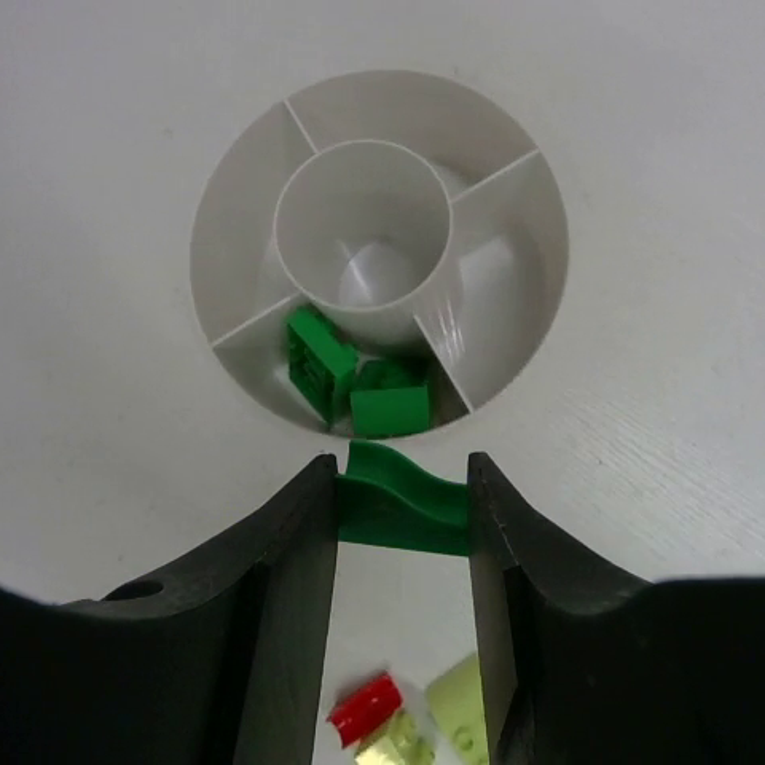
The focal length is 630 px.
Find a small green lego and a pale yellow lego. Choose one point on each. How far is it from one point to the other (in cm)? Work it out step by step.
Small green lego: at (322, 362), depth ≈ 24.5 cm
Pale yellow lego: at (453, 694), depth ≈ 29.6 cm
Offset across the image ≈ 16.4 cm
Depth offset = 29.6 − 24.5 = 5.1 cm
Distance = √(offset across the image² + depth offset²) = √(16.4² + 5.1²) = 17.2 cm
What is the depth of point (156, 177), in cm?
35.2
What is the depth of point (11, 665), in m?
0.038
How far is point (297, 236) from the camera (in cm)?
23.1
